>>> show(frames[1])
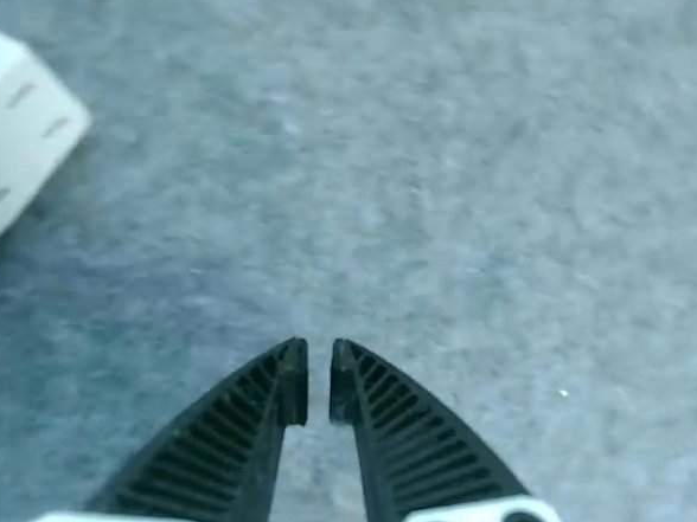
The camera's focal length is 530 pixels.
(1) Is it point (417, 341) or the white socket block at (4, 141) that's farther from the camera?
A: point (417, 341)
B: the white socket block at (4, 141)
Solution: A
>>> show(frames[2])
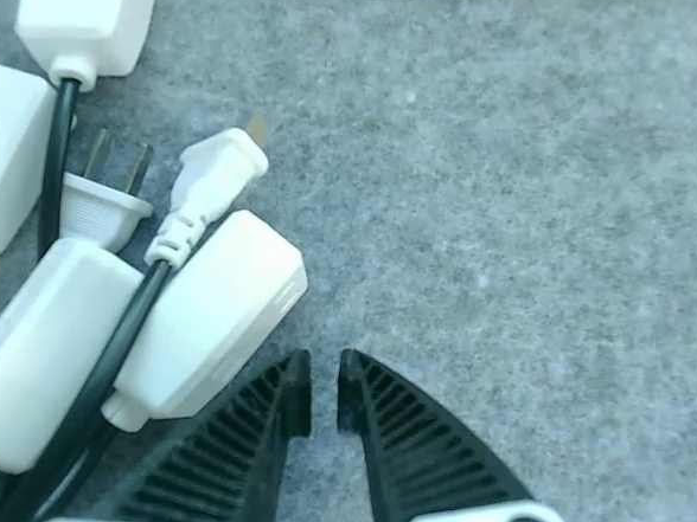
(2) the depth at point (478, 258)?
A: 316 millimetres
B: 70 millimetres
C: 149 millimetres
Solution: C
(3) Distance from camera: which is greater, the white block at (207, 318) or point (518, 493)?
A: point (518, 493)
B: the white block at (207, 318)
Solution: B
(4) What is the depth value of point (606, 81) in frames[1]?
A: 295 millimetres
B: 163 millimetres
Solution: B
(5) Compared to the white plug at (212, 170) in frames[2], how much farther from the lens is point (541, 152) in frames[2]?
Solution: 25 millimetres
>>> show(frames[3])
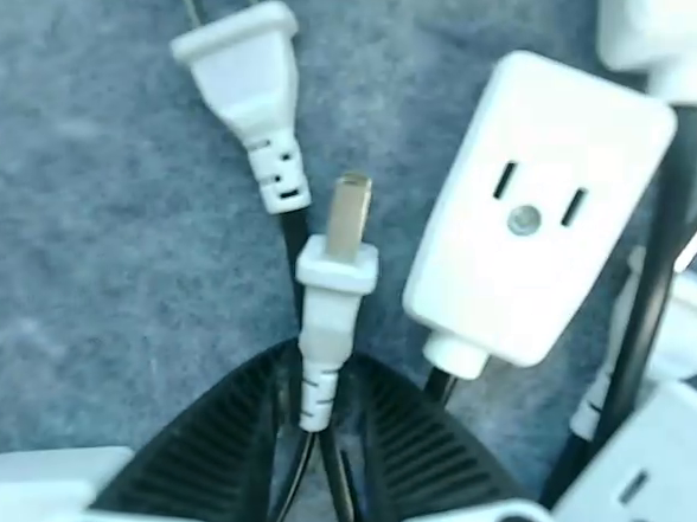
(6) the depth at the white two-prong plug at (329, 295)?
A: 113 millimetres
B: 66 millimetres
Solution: A
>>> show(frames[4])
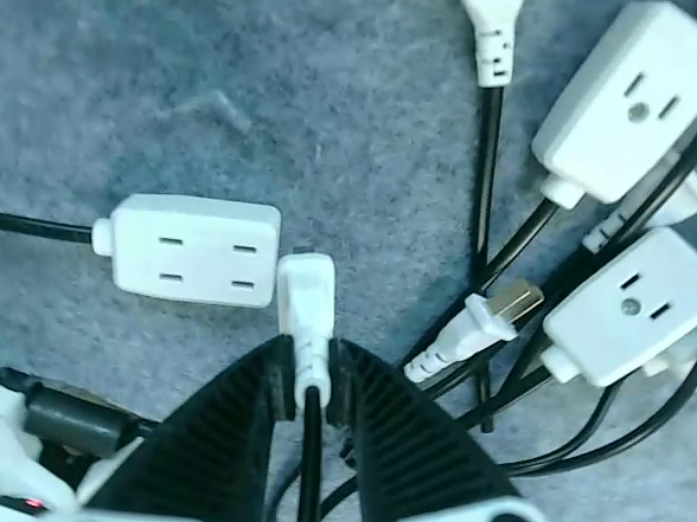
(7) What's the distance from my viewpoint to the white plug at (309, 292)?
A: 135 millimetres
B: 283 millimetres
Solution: A
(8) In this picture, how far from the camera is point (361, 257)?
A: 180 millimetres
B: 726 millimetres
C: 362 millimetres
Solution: A
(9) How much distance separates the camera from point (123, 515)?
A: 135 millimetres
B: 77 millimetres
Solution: B
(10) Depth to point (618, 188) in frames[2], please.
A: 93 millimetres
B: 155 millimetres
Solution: B
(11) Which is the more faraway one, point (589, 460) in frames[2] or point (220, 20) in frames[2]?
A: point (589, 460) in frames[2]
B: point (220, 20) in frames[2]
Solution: B
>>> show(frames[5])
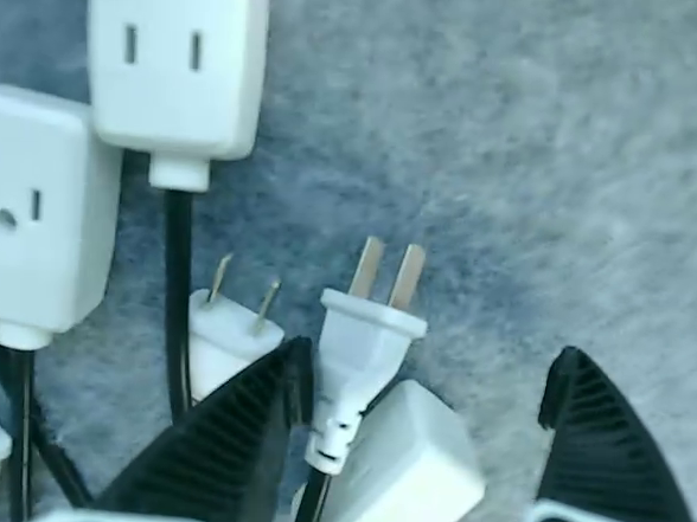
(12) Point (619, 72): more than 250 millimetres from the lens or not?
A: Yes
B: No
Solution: B
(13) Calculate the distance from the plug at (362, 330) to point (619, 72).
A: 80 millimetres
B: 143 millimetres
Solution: A
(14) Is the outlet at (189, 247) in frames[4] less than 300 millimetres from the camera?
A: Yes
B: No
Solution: A
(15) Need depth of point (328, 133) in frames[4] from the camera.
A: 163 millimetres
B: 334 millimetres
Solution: A
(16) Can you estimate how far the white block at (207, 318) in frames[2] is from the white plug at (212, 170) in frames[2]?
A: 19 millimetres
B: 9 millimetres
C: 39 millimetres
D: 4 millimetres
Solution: C
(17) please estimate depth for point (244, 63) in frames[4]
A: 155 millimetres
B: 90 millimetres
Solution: A
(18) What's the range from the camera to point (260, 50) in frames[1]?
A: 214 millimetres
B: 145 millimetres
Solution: B
